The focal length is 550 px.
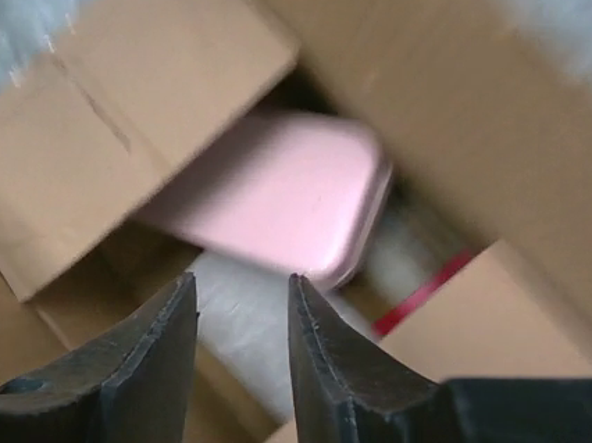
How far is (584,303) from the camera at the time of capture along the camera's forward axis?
0.202 meters

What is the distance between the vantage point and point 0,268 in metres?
0.223

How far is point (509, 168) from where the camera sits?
183 mm

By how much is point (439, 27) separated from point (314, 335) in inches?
4.12

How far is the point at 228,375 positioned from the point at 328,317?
18.8 centimetres

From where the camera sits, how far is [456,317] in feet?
0.703

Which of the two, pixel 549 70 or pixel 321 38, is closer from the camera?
pixel 549 70

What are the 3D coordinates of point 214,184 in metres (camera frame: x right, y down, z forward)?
(-0.038, -0.018, 0.255)

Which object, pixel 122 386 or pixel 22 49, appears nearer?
pixel 122 386

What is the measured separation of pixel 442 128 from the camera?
19.3cm

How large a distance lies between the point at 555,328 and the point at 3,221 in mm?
227

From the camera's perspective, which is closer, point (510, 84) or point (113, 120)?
point (510, 84)

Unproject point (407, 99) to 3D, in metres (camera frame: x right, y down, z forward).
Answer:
(0.039, -0.043, 0.196)

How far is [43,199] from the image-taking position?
225mm

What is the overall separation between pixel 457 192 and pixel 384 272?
0.301ft

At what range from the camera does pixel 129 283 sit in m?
0.314

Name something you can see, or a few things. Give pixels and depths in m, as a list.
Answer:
- pink pack (277, 203): 0.243 m

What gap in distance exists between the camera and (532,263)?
0.209 meters
